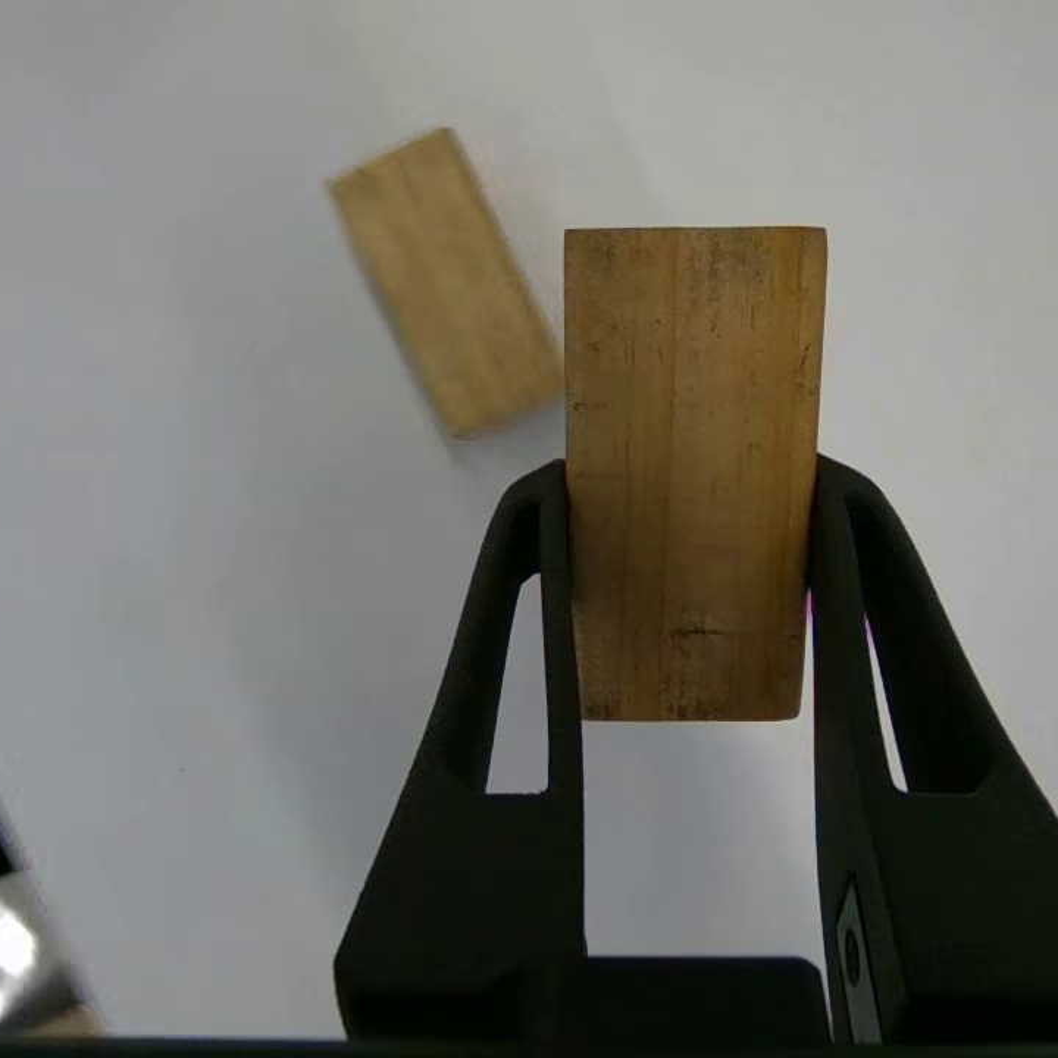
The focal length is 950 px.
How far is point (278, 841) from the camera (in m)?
0.26
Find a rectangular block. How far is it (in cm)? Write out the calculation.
Pixel: (694, 470)
Endpoints: (695, 228), (695, 720)
Size in the image = 720 − 228 = 492 px
Physical size ≈ 6.6 cm
Depth = focal length × physical size ÷ size in the image = 950 × 6.6 ÷ 492 = 12.7 cm
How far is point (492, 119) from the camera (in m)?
0.25
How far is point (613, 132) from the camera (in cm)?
25.2
